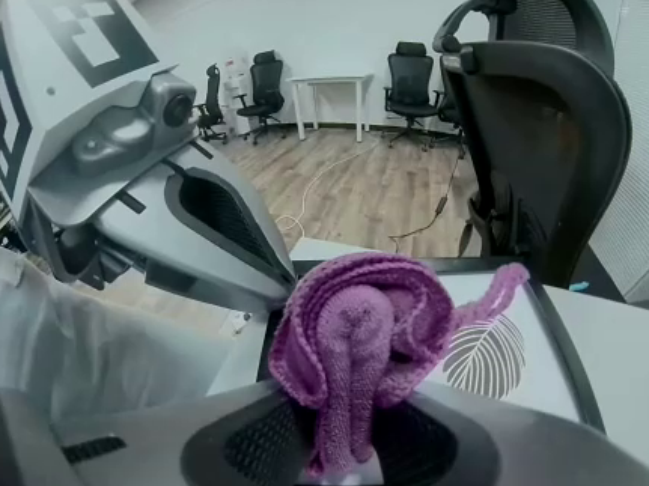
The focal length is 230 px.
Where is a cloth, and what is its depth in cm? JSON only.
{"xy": [360, 333], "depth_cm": 7.9}
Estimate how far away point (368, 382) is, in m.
0.08
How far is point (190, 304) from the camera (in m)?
1.08
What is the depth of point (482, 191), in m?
0.59
